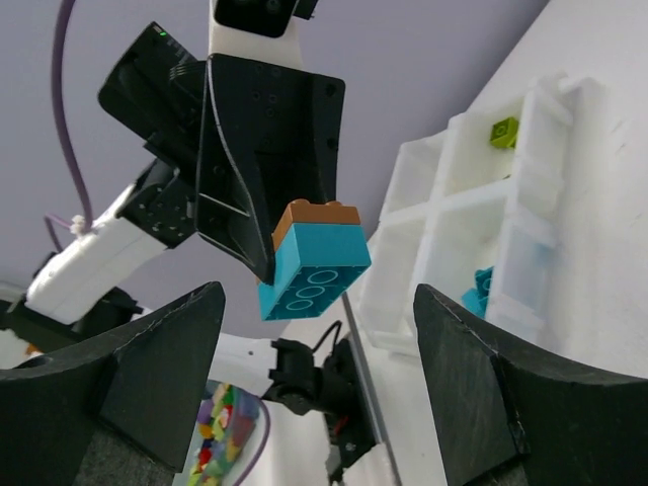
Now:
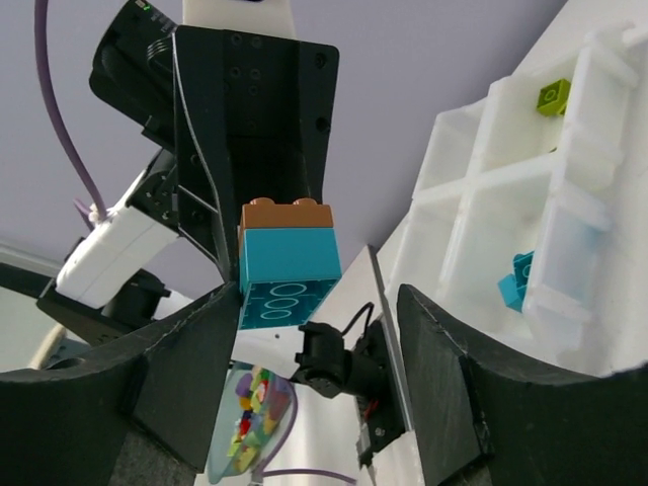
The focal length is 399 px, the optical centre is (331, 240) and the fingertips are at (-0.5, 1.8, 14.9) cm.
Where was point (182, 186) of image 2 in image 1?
[204, 194]
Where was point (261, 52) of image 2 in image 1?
[279, 80]
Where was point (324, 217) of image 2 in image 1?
[352, 216]
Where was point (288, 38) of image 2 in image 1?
[301, 70]
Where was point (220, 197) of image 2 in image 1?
[253, 201]
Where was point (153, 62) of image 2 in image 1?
[173, 82]
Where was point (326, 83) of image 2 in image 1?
[335, 109]
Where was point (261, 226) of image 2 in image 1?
[305, 221]
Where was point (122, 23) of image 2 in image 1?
[141, 46]
